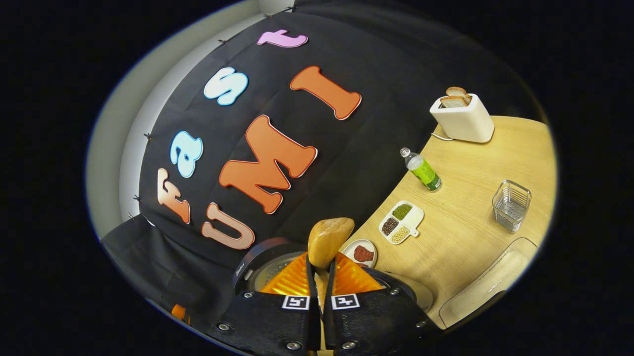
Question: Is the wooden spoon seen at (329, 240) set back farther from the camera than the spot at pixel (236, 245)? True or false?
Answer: false

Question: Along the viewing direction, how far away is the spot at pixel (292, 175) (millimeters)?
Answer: around 647 millimeters

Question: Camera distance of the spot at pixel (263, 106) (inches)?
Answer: around 21.8 inches

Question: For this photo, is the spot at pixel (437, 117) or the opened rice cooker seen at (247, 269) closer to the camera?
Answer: the opened rice cooker seen at (247, 269)

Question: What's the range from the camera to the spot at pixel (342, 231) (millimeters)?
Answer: around 110 millimeters

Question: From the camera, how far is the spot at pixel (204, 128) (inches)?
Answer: around 22.0 inches

